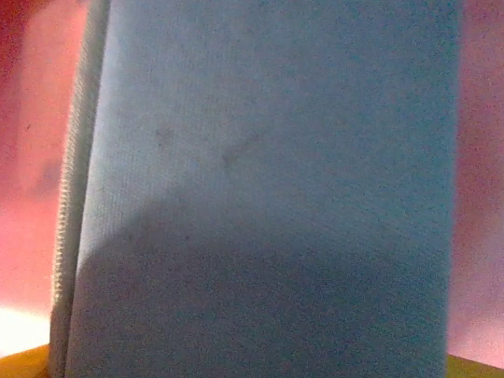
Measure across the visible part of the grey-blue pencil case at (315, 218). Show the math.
Real size ≈ 7.1 cm
Edge pixels: (71, 218), (453, 218)
Apparent size = 453 - 71 = 382 px
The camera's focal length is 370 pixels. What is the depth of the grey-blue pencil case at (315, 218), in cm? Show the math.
Distance from the camera = focal length * real size / apparent size = 370 * 7.1 / 382 = 6.9 cm
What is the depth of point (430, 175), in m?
0.066
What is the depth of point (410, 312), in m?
0.065
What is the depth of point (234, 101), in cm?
6.9
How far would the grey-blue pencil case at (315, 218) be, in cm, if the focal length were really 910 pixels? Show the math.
Distance from the camera = focal length * real size / apparent size = 910 * 7.1 / 382 = 16.9 cm
